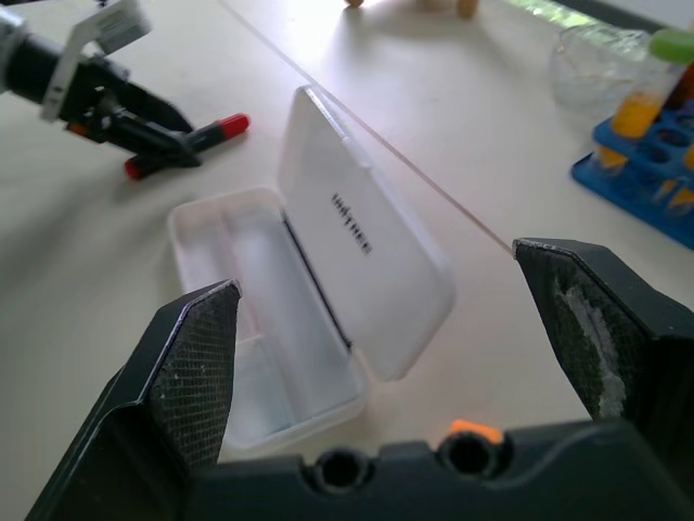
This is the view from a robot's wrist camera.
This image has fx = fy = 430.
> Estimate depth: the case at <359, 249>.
24.1 centimeters
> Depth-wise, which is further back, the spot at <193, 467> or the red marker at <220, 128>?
the red marker at <220, 128>
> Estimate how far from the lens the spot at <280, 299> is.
28.9 centimeters
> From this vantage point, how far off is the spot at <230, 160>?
38.3 centimeters
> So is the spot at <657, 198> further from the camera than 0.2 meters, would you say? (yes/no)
yes
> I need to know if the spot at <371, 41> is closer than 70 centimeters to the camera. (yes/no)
yes
